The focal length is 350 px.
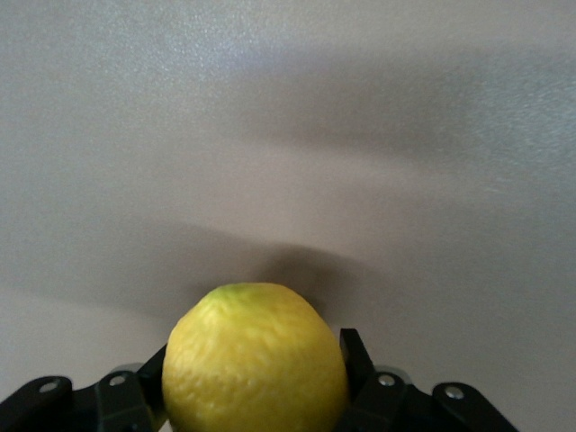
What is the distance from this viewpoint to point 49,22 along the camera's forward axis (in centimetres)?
12.9

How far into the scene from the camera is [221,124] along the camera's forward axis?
0.137 metres

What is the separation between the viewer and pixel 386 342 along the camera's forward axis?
0.169 meters

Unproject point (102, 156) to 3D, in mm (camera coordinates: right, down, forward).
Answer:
(-80, -27, 146)

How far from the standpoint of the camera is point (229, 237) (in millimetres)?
155

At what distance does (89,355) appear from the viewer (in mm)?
190

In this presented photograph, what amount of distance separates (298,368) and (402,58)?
0.110 m

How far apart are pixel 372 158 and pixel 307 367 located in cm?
8.0

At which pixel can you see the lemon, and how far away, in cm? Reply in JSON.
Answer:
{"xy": [257, 361], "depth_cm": 10.1}

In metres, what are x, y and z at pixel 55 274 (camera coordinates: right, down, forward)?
(-0.117, 0.027, 0.171)

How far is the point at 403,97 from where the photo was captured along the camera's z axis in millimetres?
128

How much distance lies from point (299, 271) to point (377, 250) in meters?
0.036

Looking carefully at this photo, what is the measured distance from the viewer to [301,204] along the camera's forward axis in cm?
14.7

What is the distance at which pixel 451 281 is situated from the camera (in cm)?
15.4

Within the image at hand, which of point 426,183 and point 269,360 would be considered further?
point 426,183

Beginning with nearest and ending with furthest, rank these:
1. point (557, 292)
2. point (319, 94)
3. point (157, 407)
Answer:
1. point (157, 407)
2. point (319, 94)
3. point (557, 292)

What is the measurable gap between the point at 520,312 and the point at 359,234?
8.3 centimetres
